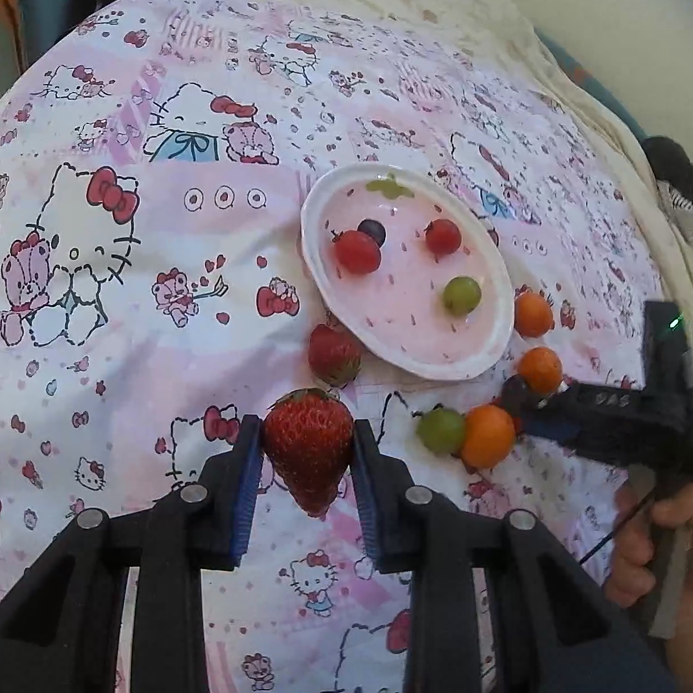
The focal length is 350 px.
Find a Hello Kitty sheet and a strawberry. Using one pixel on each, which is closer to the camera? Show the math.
Hello Kitty sheet: at (111, 293), depth ≈ 19.5 cm
Strawberry: at (307, 435), depth ≈ 10.8 cm
Comparison: 10.8 < 19.5
Closer: strawberry
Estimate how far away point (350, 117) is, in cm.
32.4
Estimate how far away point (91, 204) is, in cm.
19.1
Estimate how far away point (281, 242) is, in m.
0.24
